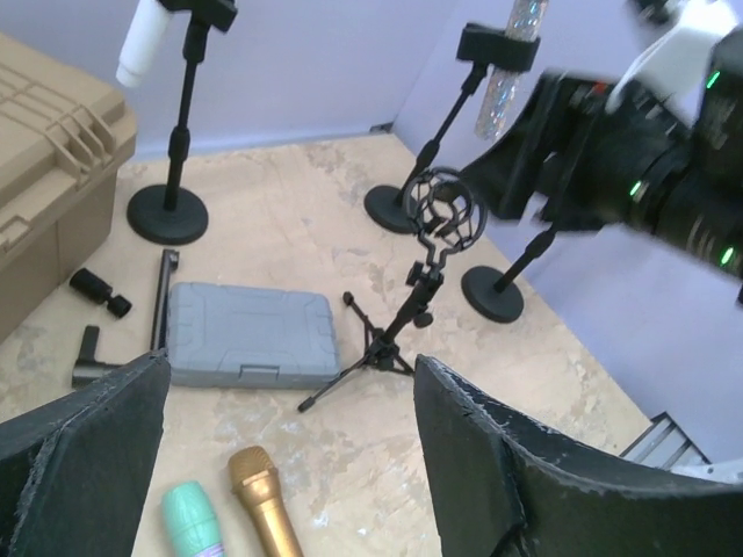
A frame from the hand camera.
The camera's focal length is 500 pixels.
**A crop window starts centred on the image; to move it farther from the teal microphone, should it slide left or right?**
right

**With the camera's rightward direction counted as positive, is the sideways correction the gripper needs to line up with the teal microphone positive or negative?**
negative

